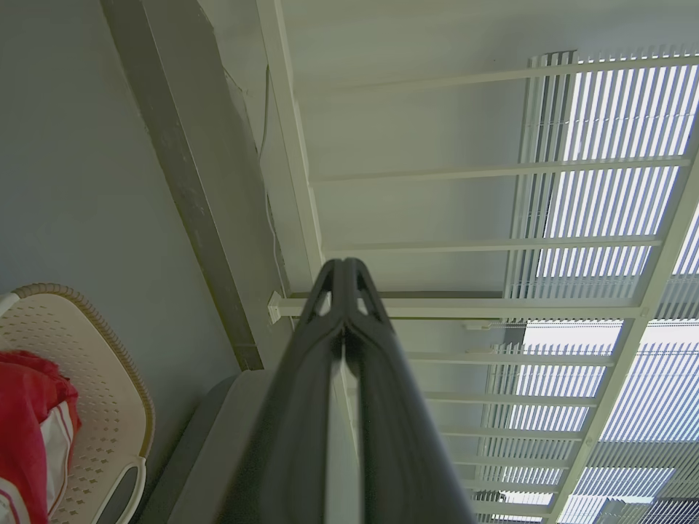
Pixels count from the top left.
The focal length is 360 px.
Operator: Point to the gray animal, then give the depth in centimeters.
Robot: gray animal not visible
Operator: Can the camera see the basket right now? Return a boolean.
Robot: true
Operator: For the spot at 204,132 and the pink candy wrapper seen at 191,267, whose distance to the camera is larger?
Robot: pink candy wrapper not found
